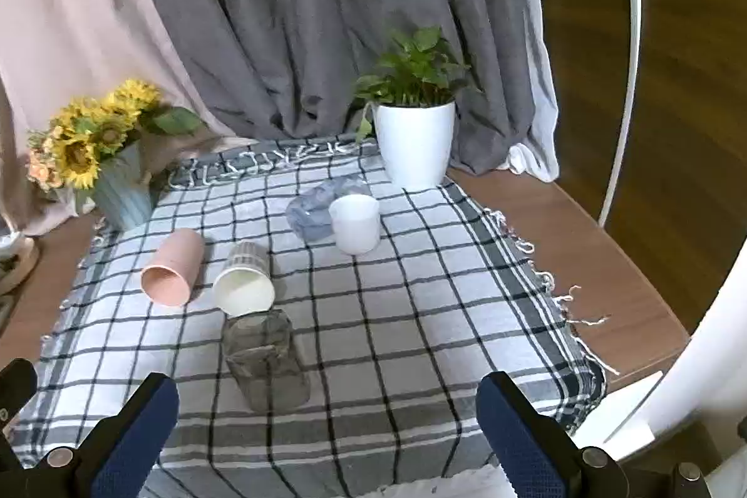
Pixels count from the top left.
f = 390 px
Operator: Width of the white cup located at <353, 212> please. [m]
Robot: approx. 0.06 metres
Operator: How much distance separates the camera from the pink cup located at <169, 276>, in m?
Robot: approx. 0.50 metres
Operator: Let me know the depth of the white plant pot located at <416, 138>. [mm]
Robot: approx. 580 millimetres
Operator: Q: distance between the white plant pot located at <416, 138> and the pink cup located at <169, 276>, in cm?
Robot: approx. 43 centimetres
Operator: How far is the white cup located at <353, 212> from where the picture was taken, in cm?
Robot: approx. 51 centimetres
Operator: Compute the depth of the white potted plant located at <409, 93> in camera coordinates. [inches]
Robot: approx. 23 inches
